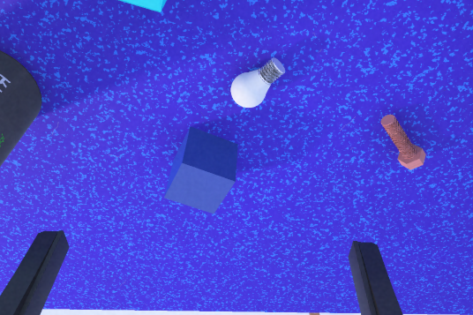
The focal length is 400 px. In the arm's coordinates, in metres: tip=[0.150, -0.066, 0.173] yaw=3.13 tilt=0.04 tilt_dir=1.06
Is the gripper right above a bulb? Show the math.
Bulb: at (256, 84)
Spot straight below the gripper: (231, 57)
Error right in the image ≈ 0.016 m
Error up in the image ≈ -0.008 m
Image right, in the arm's axes = (cos(yaw), sin(yaw)) = (cos(3.13), sin(3.13)) = (-1.000, 0.012)
Image up, in the arm's axes = (-sin(yaw), cos(yaw)) = (-0.012, -1.000)
Move = error right × image right + error up × image up = 0.016 × (-1.000, 0.012) + (-0.008) × (-0.012, -1.000) = (-0.016, 0.008) m
Goal = tip + move = (0.150, -0.066) + (-0.016, 0.008) = (0.134, -0.058) m
Length of the move = √((-0.016)² + 0.008²) = 0.018 m
Lined up (within 0.02 m)? 0.018 < 0.02, so yes
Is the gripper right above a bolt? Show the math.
Bolt: at (407, 148)
Spot straight below the gripper: (231, 57)
Error right in the image ≈ 0.122 m
Error up in the image ≈ -0.059 m
Image right, in the arm's axes = (cos(yaw), sin(yaw)) = (cos(3.13), sin(3.13)) = (-1.000, 0.012)
Image up, in the arm's axes = (-sin(yaw), cos(yaw)) = (-0.012, -1.000)
Move = error right × image right + error up × image up = 0.122 × (-1.000, 0.012) + (-0.059) × (-0.012, -1.000) = (-0.121, 0.060) m
Goal = tip + move = (0.150, -0.066) + (-0.121, 0.060) = (0.029, -0.006) m
Length of the move = √((-0.121)² + 0.060²) = 0.135 m
Lined up (within 0.02 m)? 0.135 ≥ 0.02, so no
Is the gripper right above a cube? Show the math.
Cube: at (202, 170)
Spot straight below the gripper: (231, 57)
Error right in the image ≈ -0.016 m
Error up in the image ≈ -0.063 m
Image right, in the arm's axes = (cos(yaw), sin(yaw)) = (cos(3.13), sin(3.13)) = (-1.000, 0.012)
Image up, in the arm's axes = (-sin(yaw), cos(yaw)) = (-0.012, -1.000)
Move = error right × image right + error up × image up = -0.016 × (-1.000, 0.012) + (-0.063) × (-0.012, -1.000) = (0.017, 0.063) m
Goal = tip + move = (0.150, -0.066) + (0.017, 0.063) = (0.167, -0.003) m
Length of the move = √(0.017² + 0.063²) = 0.065 m
Lined up (within 0.02 m)? 0.065 ≥ 0.02, so no
